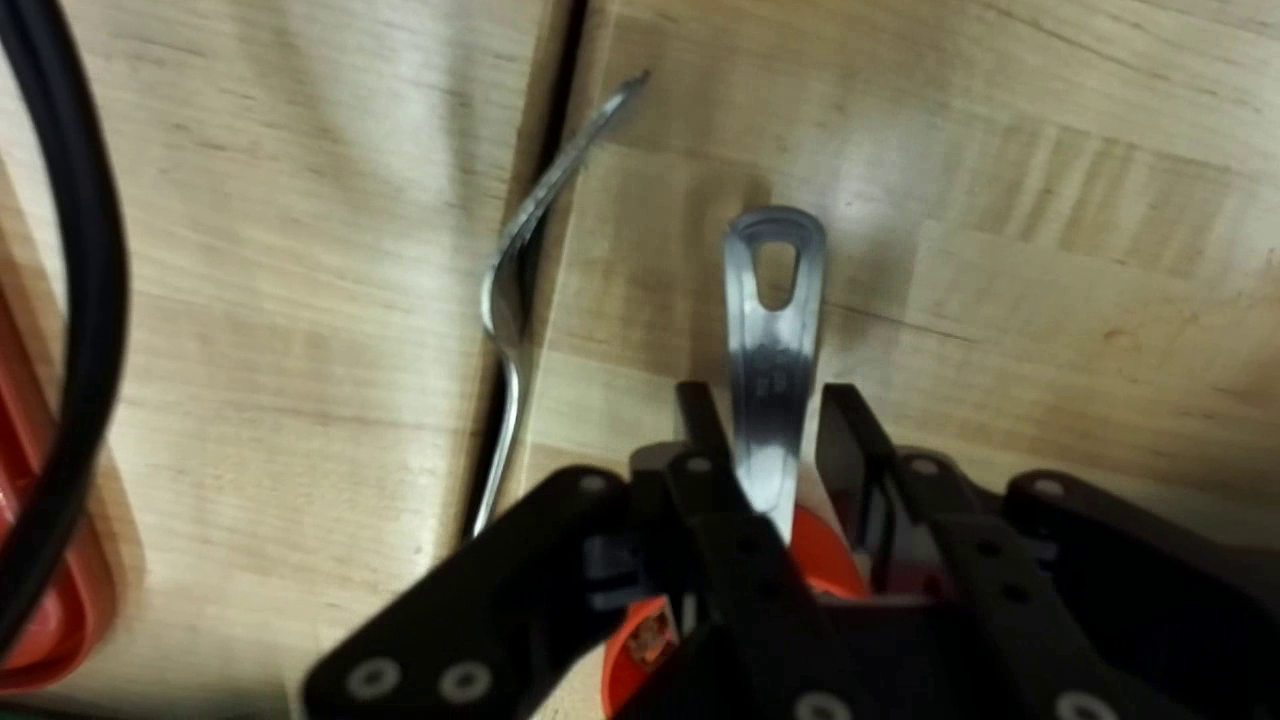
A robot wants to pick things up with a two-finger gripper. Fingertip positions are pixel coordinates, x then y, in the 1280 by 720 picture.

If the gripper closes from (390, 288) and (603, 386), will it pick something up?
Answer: No

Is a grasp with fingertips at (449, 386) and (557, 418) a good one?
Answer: No

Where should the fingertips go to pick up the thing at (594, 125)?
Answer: [[457, 212], [574, 259]]

